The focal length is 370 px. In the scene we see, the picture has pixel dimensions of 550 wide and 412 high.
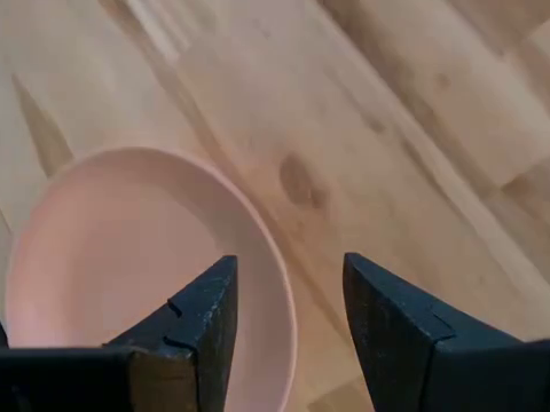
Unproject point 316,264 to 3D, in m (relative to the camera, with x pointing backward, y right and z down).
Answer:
(-0.201, 0.022, 0.032)

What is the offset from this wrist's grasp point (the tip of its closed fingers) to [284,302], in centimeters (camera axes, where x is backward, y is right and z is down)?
(-8.2, 0.0, 3.1)

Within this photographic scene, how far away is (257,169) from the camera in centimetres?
21.1

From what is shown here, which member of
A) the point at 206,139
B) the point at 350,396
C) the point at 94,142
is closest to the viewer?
the point at 350,396

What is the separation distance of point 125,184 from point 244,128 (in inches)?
3.27

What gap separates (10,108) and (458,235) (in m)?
0.31

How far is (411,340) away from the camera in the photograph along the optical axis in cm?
6.8

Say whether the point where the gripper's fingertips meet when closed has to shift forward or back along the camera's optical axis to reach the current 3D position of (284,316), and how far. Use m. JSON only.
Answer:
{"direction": "forward", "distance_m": 0.085}

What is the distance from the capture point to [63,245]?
0.24 meters

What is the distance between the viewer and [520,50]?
0.567 ft

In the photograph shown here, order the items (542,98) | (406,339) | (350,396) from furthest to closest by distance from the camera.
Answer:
(350,396) > (542,98) > (406,339)

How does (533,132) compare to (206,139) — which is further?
(206,139)

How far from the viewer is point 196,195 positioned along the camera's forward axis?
215 millimetres

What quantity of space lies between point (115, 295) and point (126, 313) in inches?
0.54

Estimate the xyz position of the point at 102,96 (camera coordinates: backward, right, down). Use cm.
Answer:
(-24.3, -11.6, -7.4)

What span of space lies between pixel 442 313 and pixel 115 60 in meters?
0.25

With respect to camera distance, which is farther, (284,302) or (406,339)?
(284,302)

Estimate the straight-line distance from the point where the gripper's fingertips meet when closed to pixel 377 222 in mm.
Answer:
95

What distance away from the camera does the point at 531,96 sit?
17.2 centimetres

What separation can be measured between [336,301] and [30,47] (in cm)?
27.9

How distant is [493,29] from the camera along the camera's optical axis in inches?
6.93

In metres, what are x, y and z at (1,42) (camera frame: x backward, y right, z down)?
(-0.272, -0.210, -0.125)

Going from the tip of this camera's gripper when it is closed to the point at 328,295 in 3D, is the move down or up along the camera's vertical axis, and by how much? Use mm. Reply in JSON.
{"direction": "down", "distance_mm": 29}

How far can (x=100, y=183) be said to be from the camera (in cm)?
22.7

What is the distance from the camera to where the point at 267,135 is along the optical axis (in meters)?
0.21

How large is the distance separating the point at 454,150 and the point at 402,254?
5.6 centimetres

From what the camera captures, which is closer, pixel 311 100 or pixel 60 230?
pixel 311 100
